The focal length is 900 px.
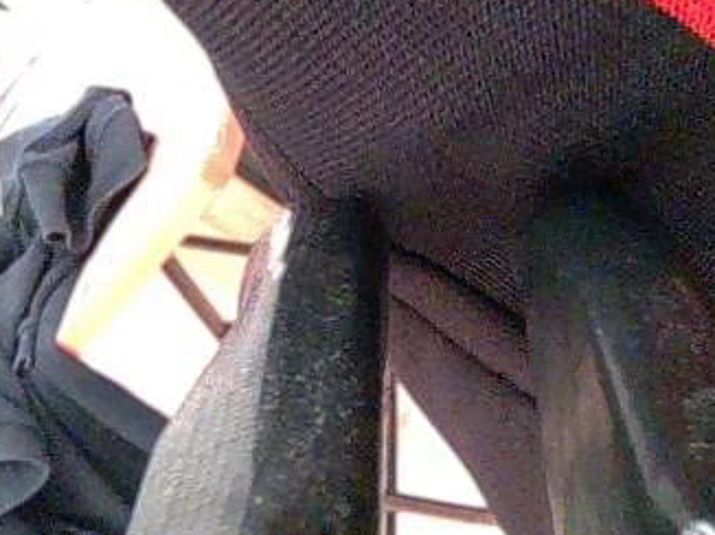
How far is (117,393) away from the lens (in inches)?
25.48

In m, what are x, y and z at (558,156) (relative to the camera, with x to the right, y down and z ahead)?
(0.021, -0.011, 0.089)

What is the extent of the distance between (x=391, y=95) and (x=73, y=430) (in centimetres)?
61.9

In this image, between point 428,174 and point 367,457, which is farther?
point 428,174

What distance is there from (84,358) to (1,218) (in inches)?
6.87

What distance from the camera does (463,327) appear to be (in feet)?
0.361

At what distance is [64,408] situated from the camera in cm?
64.2

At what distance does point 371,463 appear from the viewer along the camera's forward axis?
0.061m

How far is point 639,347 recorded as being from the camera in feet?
0.208

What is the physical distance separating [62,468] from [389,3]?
2.065 ft

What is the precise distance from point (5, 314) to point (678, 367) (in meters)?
0.668

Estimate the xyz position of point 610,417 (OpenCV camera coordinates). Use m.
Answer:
(0.018, 0.010, 0.061)

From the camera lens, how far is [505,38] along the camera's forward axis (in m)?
0.076

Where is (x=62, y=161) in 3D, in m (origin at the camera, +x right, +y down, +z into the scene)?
(-0.241, -0.089, 0.732)

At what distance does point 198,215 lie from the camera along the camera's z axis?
1.832 feet

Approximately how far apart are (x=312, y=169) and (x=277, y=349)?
3.1 centimetres

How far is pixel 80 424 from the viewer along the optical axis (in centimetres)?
64.9

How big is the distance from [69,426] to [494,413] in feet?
1.909

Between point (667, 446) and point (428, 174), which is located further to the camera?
point (428, 174)

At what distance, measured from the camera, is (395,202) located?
9.7cm
